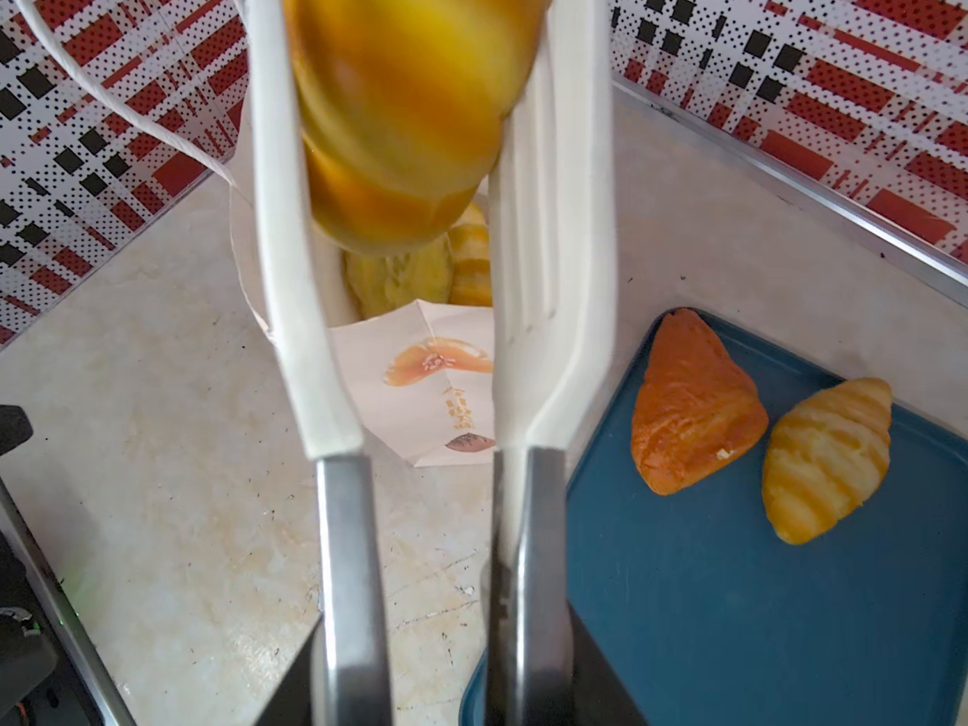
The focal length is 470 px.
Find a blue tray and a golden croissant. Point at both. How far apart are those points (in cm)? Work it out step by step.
Blue tray: at (790, 656), depth ≈ 32.5 cm
Golden croissant: at (827, 456), depth ≈ 32.8 cm
Offset in the image plane ≈ 13.2 cm
Depth offset = 32.8 - 32.5 = 0.3 cm
Straight-line distance = √(offset in the image plane² + depth offset²) = √(13.2² + 0.3²) = 13.2 cm
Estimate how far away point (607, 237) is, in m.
0.07
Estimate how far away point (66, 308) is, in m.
0.50
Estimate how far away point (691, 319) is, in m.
0.39
